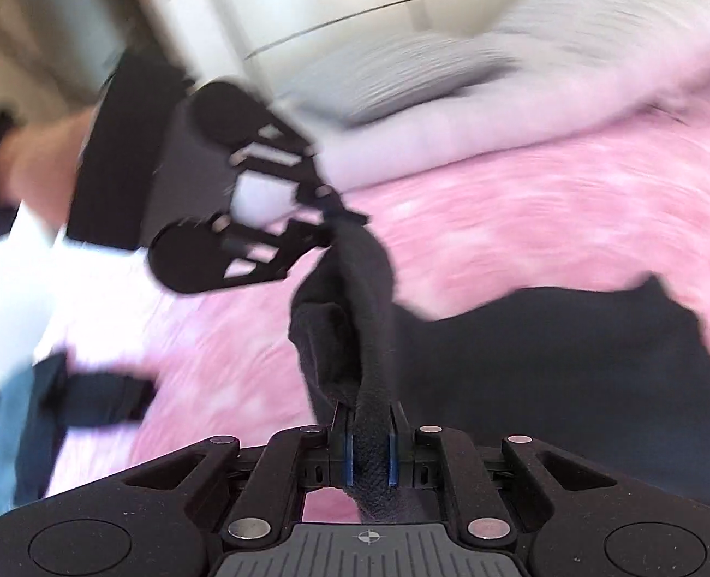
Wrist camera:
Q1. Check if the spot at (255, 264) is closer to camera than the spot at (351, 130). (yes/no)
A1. Yes.

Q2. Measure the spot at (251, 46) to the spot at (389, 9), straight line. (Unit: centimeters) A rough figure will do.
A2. 67 centimeters.

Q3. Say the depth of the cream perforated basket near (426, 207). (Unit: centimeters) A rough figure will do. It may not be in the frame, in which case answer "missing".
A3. missing

